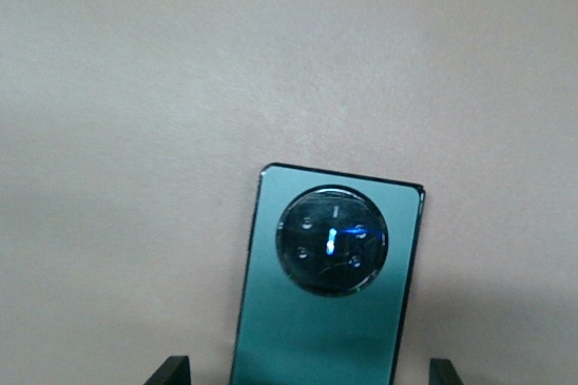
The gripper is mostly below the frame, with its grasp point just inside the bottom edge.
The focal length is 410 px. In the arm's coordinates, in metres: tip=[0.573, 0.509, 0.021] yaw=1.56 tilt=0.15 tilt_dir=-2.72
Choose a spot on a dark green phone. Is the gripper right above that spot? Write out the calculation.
Dark green phone: pixel (322, 335)
Going straight down, the gripper lands at: (316, 360)
Offset right in the picture ≈ 0.003 m
Offset up in the picture ≈ 0.011 m
Picture right, in the arm's axes = (cos(yaw), sin(yaw)) = (cos(1.56), sin(1.56)) = (0.011, 1.000)
Picture up, in the arm's axes = (-sin(yaw), cos(yaw)) = (-1.000, 0.011)
Move = offset right * picture right + offset up * picture up = 0.003 * (0.011, 1.000) + 0.011 * (-1.000, 0.011) = (-0.011, 0.003) m
New position = tip + move = (0.573, 0.509) + (-0.011, 0.003) = (0.562, 0.512) m
Length of the move = sqrt((-0.011)^2 + 0.003^2) = 0.011 m
Lined up (within 0.02 m)? 0.011 < 0.02, so yes
